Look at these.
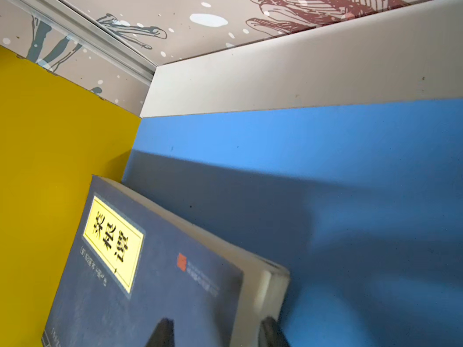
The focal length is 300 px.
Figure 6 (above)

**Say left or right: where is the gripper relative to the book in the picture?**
right

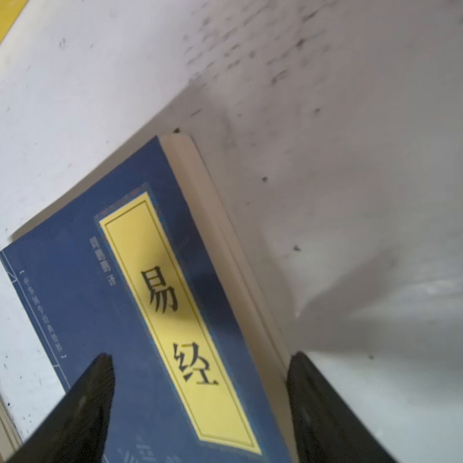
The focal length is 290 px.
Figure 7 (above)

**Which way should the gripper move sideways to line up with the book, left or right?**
left

